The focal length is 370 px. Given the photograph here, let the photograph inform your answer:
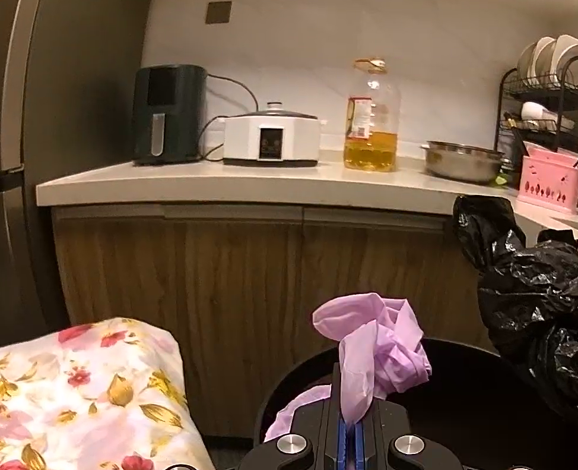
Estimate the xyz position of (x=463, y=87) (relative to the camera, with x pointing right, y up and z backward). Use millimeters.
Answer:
(604, 561, -1133)

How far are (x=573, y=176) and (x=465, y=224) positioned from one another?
718 millimetres

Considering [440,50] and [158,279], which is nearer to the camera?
[158,279]

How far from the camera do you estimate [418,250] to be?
72.2cm

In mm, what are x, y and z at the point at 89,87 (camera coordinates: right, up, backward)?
(-589, 440, -873)

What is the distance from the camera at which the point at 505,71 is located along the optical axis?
3.601 feet

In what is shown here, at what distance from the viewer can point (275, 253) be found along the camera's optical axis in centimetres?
73.8

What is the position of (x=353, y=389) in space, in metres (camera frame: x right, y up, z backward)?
(0.017, -0.043, -0.094)

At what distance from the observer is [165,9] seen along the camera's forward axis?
3.648ft

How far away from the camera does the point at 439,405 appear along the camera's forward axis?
28.1 cm

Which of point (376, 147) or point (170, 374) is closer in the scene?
point (170, 374)

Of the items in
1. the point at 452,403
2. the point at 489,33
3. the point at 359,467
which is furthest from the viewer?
the point at 489,33

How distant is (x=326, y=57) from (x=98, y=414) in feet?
3.930

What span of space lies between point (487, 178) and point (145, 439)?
3.539 feet

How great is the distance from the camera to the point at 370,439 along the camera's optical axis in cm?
7.9

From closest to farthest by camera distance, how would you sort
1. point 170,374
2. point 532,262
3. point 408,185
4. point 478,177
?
point 532,262 < point 170,374 < point 408,185 < point 478,177

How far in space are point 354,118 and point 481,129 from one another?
55.2 centimetres

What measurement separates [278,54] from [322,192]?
2.369 feet

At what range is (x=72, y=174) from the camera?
85.5 cm

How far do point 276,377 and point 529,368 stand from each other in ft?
2.502

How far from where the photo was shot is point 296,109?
1.186 metres

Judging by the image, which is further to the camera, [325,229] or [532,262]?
[325,229]

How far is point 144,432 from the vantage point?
262 millimetres
